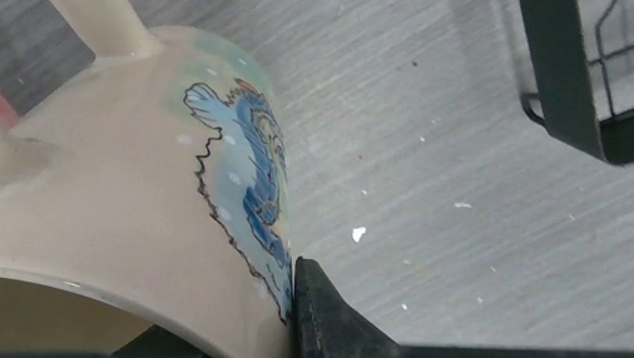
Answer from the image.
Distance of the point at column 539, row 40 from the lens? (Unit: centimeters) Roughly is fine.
Around 27 cm.

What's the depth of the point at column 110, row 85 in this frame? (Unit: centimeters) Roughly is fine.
Around 13 cm.

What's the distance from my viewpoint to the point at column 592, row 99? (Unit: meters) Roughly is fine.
Around 0.24 m.

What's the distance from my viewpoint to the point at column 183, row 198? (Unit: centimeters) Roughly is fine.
Around 10 cm.

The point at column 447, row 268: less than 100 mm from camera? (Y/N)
N.

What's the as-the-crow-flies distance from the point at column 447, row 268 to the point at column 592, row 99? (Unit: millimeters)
Around 146 mm.

